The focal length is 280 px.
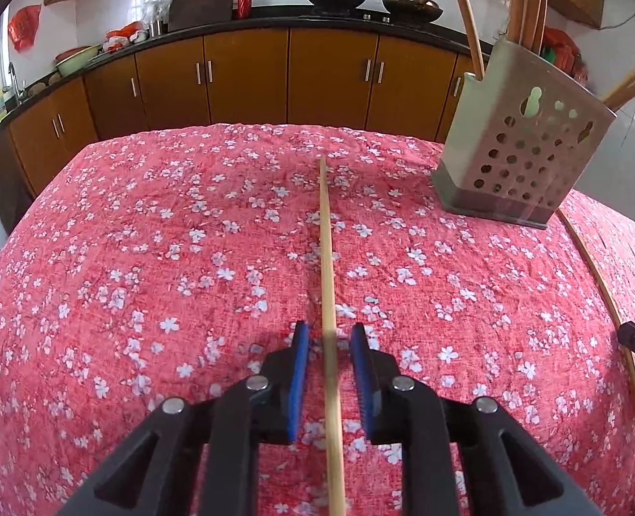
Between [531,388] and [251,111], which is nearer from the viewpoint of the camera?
[531,388]

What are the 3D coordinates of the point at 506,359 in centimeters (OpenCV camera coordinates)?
(10.7, 5.7, 12.2)

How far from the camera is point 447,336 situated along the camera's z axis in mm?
132

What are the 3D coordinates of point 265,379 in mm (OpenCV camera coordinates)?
(-16, 37, 78)

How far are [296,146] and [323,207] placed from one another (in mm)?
99

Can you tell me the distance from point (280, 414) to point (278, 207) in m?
0.148

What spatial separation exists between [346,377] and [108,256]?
0.174 metres

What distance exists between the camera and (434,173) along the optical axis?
0.740 ft

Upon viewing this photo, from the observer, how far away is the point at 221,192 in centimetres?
19.9

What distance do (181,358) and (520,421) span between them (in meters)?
0.179

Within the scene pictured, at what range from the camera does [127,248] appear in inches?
6.30

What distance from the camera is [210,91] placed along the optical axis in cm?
104.9

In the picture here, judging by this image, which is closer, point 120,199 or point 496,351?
point 496,351

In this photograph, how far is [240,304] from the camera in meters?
0.139

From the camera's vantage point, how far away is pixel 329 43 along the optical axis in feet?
2.983

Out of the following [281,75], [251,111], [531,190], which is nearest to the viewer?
[531,190]

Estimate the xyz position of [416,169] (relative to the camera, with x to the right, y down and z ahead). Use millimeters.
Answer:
(93, -85, 240)

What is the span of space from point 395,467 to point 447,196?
193 millimetres

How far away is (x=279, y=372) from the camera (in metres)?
0.084

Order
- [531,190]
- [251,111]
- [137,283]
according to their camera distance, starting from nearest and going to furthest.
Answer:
[137,283] → [531,190] → [251,111]

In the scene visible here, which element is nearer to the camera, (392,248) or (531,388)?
(531,388)

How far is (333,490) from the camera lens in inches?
3.16

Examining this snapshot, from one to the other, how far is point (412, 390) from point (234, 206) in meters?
0.167
